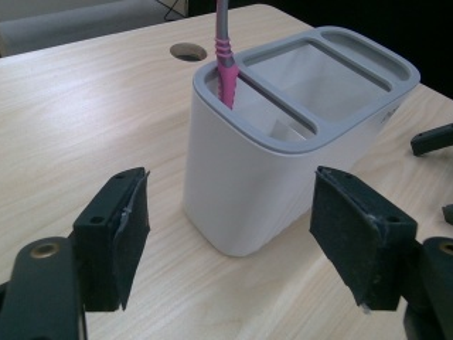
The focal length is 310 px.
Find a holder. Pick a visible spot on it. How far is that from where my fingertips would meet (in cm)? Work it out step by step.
Where the fingertips would meet: at (227, 190), depth ≈ 11.4 cm
Holder: at (255, 176), depth ≈ 14.8 cm
Ahead = object depth - fingertip depth = 14.8 - 11.4 = 3.4 cm
Right of the fingertips ≈ 1.6 cm
Down from the fingertips ≈ -0.5 cm
Total distance = √(ahead² + right² + down²) = √(3.4² + 1.6² + (-0.5)²) = 3.8 cm
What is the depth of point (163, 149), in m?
0.28
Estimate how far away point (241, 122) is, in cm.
13.8
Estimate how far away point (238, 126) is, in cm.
13.7
